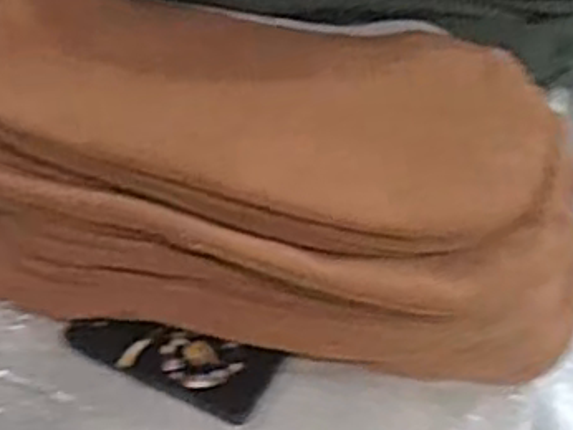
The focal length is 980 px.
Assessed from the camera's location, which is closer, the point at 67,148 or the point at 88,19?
the point at 67,148

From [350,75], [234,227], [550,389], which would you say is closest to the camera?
[234,227]

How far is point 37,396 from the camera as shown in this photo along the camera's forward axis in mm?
723

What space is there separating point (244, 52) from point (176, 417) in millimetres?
301

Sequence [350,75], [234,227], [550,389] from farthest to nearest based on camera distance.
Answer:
[550,389] → [350,75] → [234,227]

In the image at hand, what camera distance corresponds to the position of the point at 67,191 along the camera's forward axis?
2.370 feet

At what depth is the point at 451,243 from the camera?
2.274 ft

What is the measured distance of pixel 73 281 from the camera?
29.83 inches

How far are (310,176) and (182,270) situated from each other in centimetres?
11.8

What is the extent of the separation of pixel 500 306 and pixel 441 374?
2.67 inches

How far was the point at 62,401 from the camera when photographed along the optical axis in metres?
0.720

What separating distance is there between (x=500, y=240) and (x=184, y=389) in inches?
10.01

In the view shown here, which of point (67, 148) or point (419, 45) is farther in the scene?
point (419, 45)

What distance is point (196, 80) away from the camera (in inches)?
30.42

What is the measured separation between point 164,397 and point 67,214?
6.16 inches

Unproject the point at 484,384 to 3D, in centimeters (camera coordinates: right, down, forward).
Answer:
(14.9, 12.7, 73.3)

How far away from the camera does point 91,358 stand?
2.436 ft

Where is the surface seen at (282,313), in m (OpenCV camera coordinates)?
(-0.003, 0.073, 0.721)

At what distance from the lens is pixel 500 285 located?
70.7 centimetres

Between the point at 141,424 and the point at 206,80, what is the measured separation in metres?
0.271

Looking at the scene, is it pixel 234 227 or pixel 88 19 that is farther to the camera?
pixel 88 19

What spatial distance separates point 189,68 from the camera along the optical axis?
78.3 centimetres

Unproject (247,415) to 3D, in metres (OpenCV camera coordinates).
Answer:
(-0.029, 0.148, 0.712)
